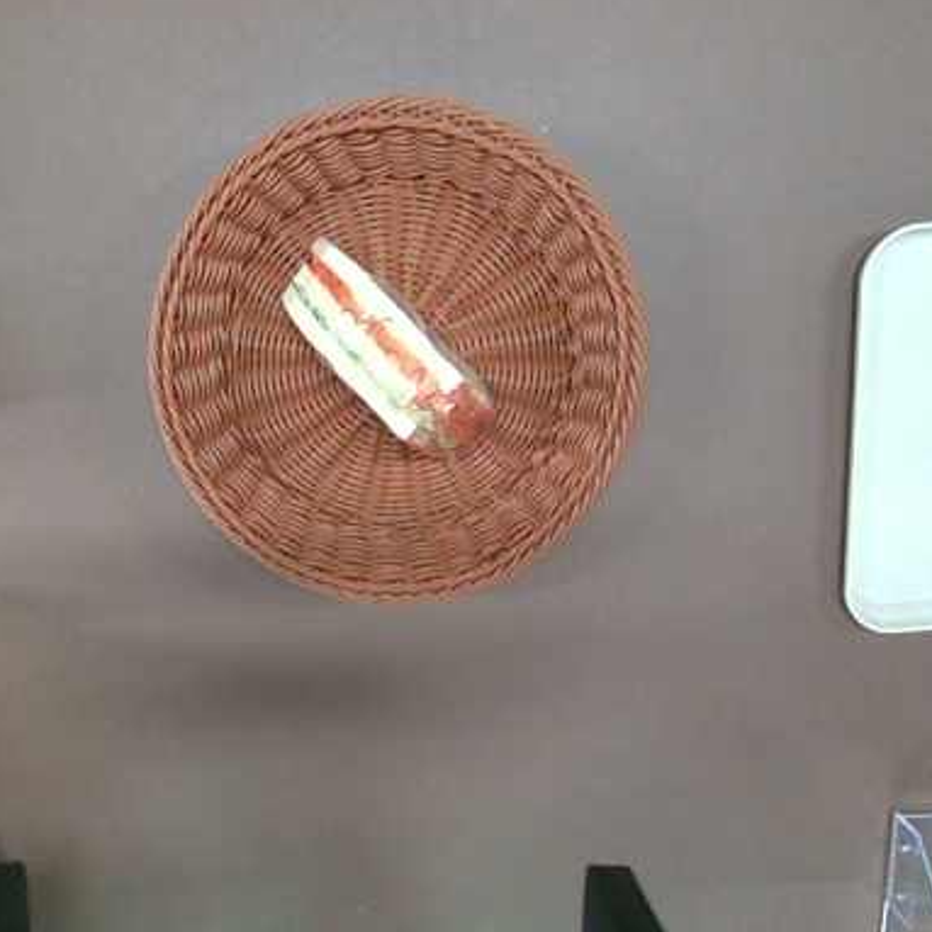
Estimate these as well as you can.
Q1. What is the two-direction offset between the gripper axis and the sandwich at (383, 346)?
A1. Right: 1.4 centimetres / up: 11.7 centimetres

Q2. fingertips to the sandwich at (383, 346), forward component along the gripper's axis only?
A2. 37.0 centimetres

